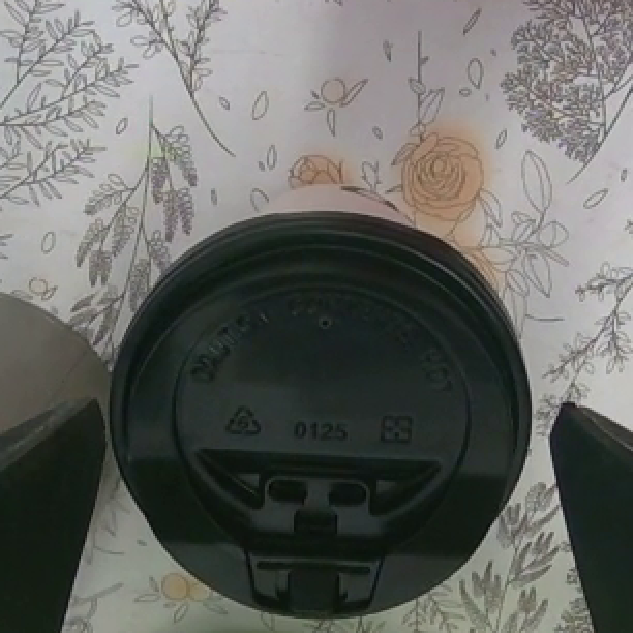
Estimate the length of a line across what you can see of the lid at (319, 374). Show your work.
Physical size ≈ 8.4 cm
Endpoints: (319, 214), (319, 615)
Size in the image = 615 - 214 = 401 px
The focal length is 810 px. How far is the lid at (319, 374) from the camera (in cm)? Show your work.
Distance = focal length × physical size / size in the image = 810 × 8.4 / 401 = 17.0 cm
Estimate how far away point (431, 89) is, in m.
0.252
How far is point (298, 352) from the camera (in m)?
0.158
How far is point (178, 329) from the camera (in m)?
0.157
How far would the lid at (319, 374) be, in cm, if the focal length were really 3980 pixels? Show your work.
Distance = focal length × physical size / size in the image = 3980 × 8.4 / 401 = 83.4 cm
